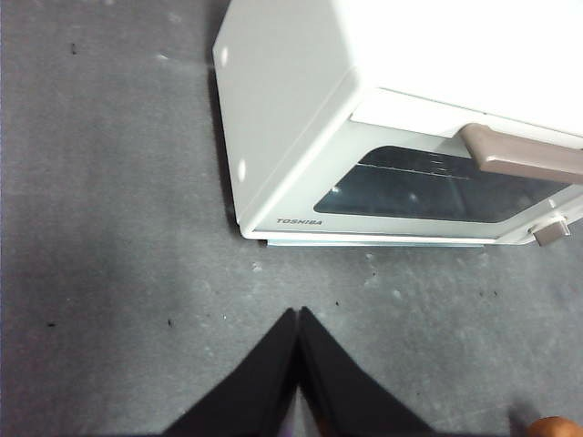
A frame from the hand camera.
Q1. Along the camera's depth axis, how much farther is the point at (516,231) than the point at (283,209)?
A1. The point at (516,231) is farther by 5.9 in.

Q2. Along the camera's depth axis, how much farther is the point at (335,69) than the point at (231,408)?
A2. The point at (335,69) is farther by 5.5 in.

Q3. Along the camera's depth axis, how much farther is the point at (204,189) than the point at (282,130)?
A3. The point at (204,189) is farther by 4.0 in.

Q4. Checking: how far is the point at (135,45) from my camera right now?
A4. The depth is 16.4 in.

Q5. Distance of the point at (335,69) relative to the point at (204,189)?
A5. Approximately 7.6 in.

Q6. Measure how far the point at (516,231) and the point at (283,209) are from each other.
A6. Close to 11.5 in.

